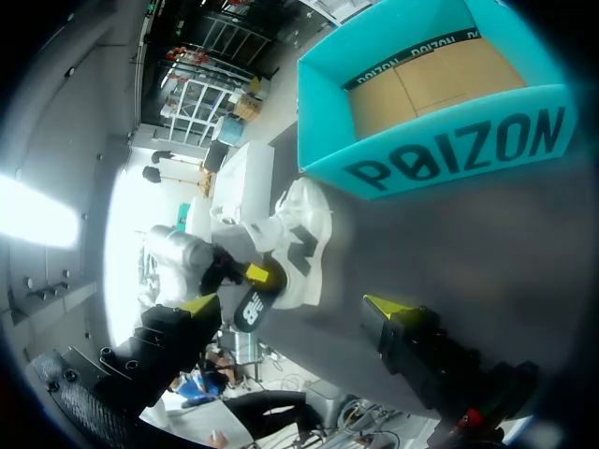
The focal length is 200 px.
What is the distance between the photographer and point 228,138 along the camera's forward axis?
335.7cm

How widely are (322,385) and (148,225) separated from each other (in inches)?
182.12

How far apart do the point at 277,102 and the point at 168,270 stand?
2.784 meters

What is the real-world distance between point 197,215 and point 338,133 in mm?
1113

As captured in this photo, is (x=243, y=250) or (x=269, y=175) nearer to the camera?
(x=269, y=175)

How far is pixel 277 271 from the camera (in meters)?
0.373

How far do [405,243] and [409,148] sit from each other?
6.34 inches

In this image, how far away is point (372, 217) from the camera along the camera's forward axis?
326 millimetres

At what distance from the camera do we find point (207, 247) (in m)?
0.413

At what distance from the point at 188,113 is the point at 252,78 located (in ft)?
5.645

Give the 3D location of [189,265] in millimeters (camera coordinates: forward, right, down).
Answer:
(402, -237, 88)

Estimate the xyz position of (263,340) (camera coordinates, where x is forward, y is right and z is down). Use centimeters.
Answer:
(57.1, -9.8, 37.3)

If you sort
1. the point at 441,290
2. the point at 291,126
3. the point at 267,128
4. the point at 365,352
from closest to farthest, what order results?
the point at 441,290
the point at 365,352
the point at 291,126
the point at 267,128

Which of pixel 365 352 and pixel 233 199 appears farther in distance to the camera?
pixel 233 199

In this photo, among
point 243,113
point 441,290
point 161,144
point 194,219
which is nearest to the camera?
point 441,290

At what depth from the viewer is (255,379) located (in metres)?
1.940

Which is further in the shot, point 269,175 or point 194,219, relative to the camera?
point 194,219

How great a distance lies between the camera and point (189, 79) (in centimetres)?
215.9

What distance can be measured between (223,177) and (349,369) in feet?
2.700

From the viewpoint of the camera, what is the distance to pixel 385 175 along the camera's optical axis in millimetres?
233

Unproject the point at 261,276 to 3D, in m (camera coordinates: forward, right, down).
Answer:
(0.370, -0.061, 0.096)

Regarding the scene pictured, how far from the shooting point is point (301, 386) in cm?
138.4

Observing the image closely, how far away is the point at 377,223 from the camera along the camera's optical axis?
31.8cm
